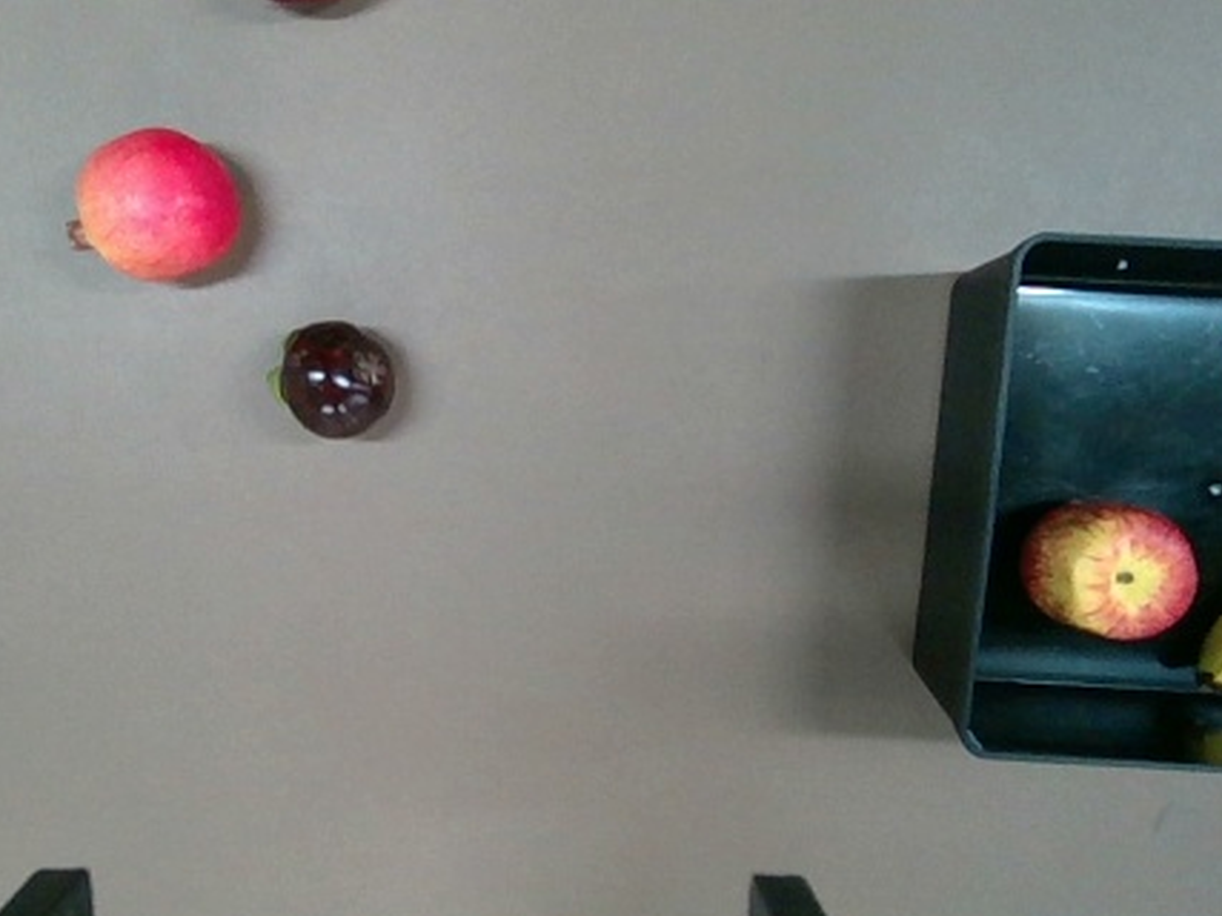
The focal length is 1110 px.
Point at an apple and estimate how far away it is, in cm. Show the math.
Location: (1106, 565)
Edge pixels: (1110, 502), (1110, 636)
Span in pixels = 636 - 502 = 134 px
Physical span ≈ 6.7 cm
Depth = focal length × physical span / span in pixels = 1110 × 6.7 / 134 = 55.5 cm
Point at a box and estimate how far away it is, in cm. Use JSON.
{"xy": [1100, 373], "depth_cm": 58.8}
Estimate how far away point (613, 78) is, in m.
0.580
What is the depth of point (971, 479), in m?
0.533
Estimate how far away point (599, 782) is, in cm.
63.8
